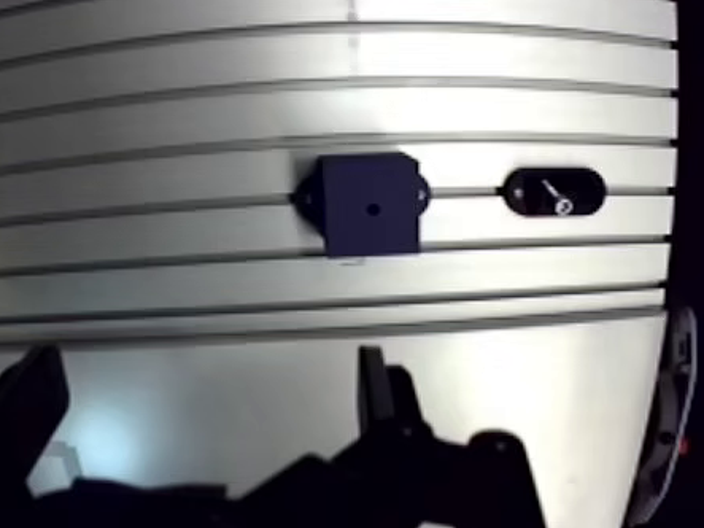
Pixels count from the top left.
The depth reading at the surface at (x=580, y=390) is 60 centimeters.
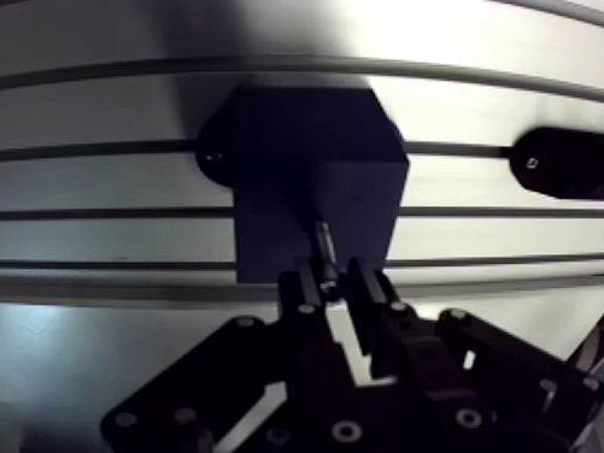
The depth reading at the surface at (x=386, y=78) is 24 centimeters.
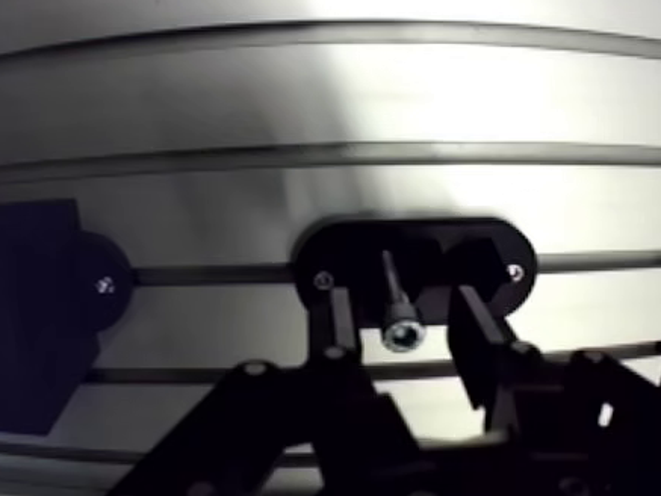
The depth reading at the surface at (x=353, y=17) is 22 centimeters.
